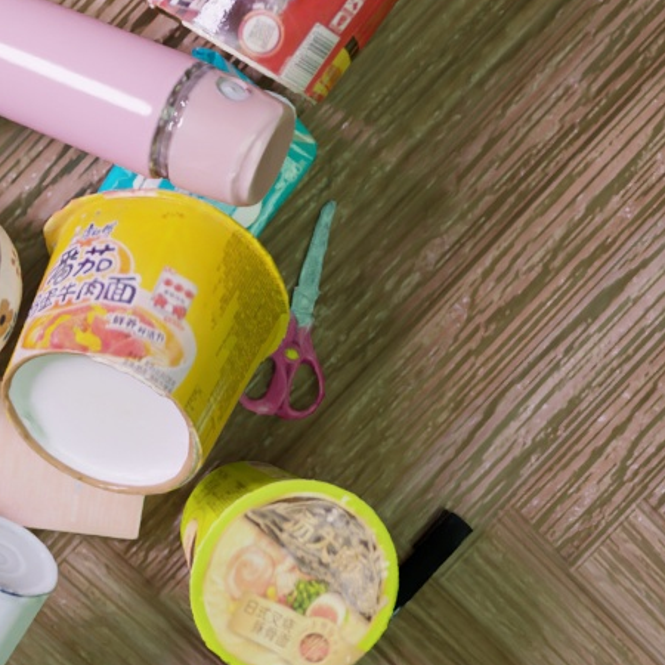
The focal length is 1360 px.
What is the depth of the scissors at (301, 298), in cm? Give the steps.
Edge pixels: (336, 204), (249, 411)
Physical size parallel to the image plane ≈ 13.2 cm
Size in the image = √((336 - 249)² + (411 - 204)²) = 225 px
Depth = focal length × physical size / size in the image = 1360 × 13.2 / 225 = 79.8 cm
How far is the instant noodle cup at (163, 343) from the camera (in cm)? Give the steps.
Edge pixels: (146, 192), (146, 496)
Physical size parallel to the image plane ≈ 15.9 cm
Size in the image = 496 - 192 = 304 px
Depth = focal length × physical size / size in the image = 1360 × 15.9 / 304 = 71.1 cm
